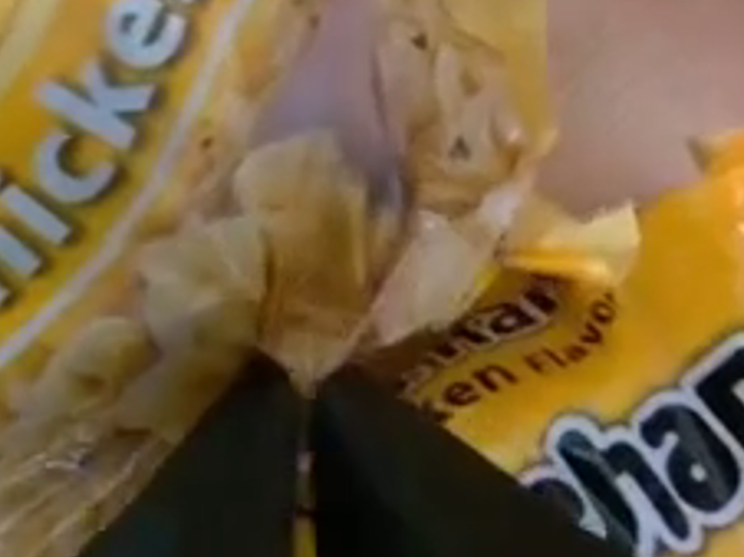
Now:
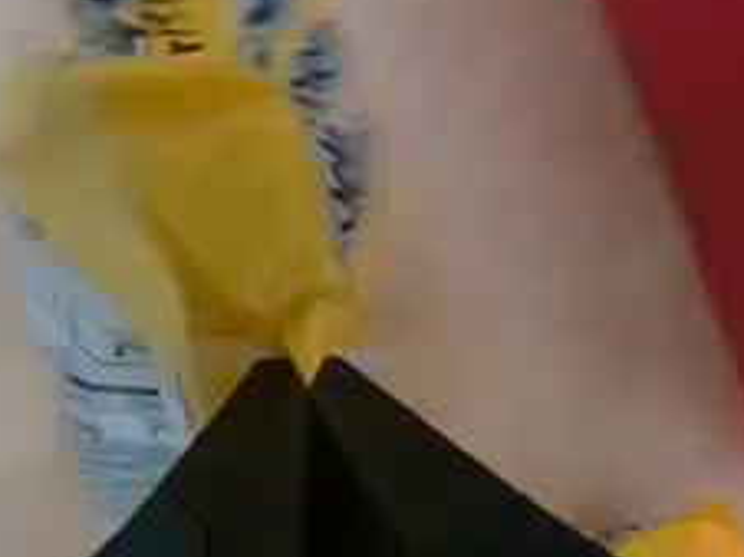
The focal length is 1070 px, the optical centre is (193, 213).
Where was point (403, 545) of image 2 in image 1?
on the gripper
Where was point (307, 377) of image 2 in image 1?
on the gripper
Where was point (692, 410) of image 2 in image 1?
out of view
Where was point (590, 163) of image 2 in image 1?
out of view
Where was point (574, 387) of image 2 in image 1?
out of view
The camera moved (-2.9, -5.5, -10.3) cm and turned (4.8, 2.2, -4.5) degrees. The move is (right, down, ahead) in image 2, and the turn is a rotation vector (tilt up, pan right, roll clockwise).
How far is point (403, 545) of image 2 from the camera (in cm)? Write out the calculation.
Match in image 1: it moves with the camera, so can't triangulate
Depth by eye: about 6.9 cm
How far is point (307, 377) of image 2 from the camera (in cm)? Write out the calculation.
Match in image 1: it moves with the camera, so can't triangulate
Depth by eye: about 10.1 cm
